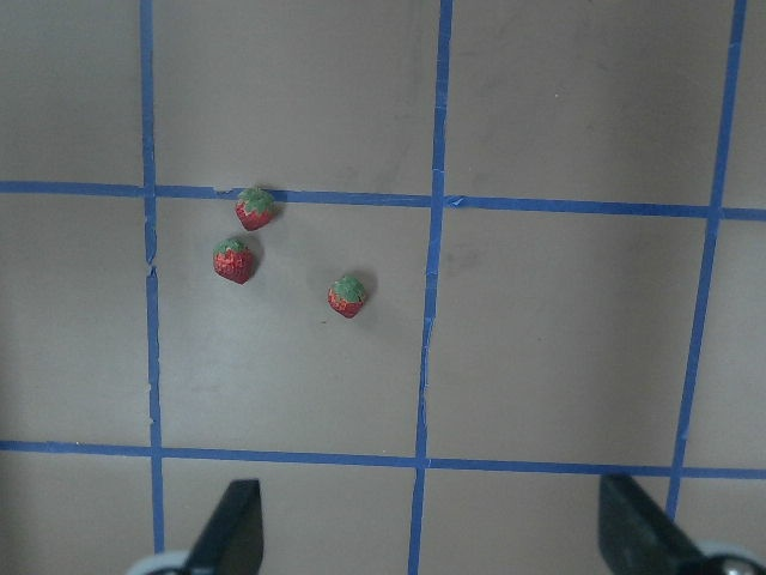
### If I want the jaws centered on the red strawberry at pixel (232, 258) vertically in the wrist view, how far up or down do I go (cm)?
Up by 5.2 centimeters

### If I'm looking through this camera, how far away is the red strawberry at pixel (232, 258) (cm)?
45.4 centimeters

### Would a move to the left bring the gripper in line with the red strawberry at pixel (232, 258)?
Yes

